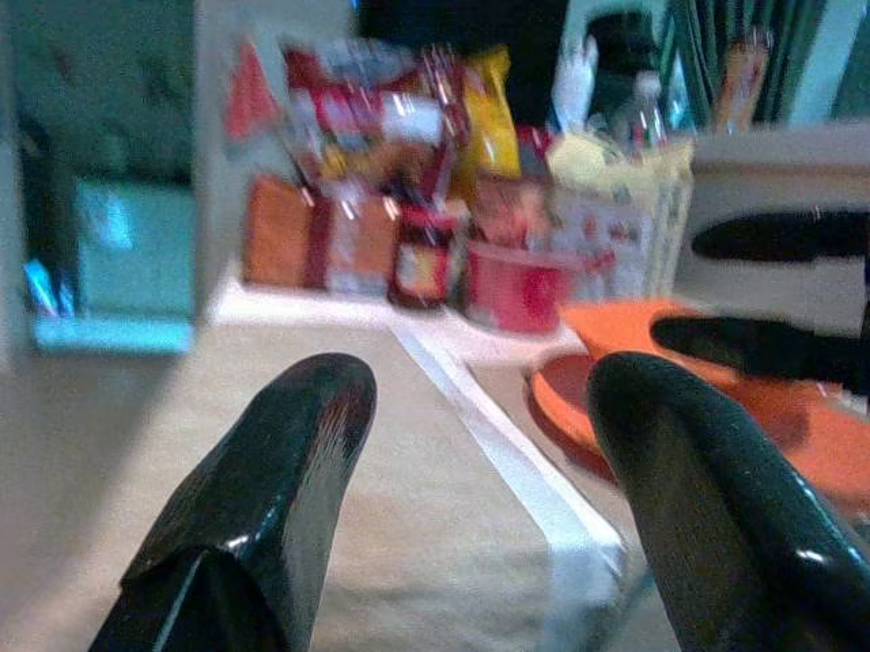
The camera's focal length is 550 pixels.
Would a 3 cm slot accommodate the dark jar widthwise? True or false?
False.
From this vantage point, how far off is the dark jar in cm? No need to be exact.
About 57 cm.
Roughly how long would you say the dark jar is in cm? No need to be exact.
About 10 cm.
